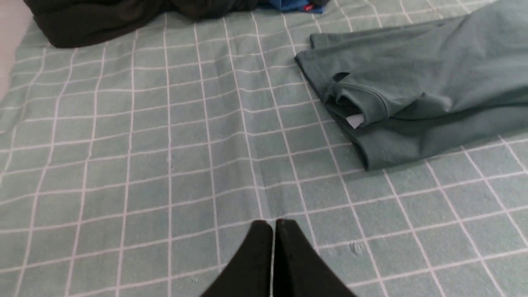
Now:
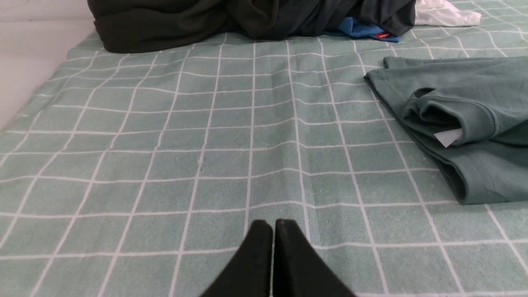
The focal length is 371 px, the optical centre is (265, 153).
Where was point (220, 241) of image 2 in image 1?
[197, 226]
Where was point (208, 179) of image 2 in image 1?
[179, 175]
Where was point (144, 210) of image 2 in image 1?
[133, 210]
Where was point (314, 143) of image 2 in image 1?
[259, 131]
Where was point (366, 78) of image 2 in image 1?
[296, 59]
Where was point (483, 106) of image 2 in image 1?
[378, 95]
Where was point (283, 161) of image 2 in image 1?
[236, 152]
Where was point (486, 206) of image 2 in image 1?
[383, 170]
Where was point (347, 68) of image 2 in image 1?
[279, 48]
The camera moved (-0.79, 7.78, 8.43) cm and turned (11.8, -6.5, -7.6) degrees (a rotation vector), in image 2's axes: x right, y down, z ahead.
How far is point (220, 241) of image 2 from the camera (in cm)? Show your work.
Same point in image 1: (197, 226)
Lens distortion: small
With the camera's turn undone = (197, 226) rotated by (-11.8, 6.5, 7.6) degrees = (222, 300)
Parallax in y = 300 − 241 = 59 px
Pixels from centre = 300 − 153 = 147 px
Depth = (focal length × move down − pixels from centre × move ahead) ÷ parallax = (371 × 7.78 − 147 × 8.43) ÷ 59 = (2886.38 − 1239.21) ÷ 59 = 1647.17 ÷ 59 = 27.9 cm
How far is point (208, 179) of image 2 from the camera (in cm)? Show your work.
Same point in image 1: (179, 175)
Lens distortion: small
With the camera's turn undone = (179, 175) rotated by (-11.8, 6.5, 7.6) degrees = (213, 243)
Parallax in y = 243 − 179 = 64 px
Pixels from centre = 243 − 153 = 90 px
Depth = (focal length × move down − pixels from centre × move ahead) ÷ parallax = (371 × 7.78 − 90 × 8.43) ÷ 64 = (2886.38 − 758.7) ÷ 64 = 2127.68 ÷ 64 = 33.2 cm
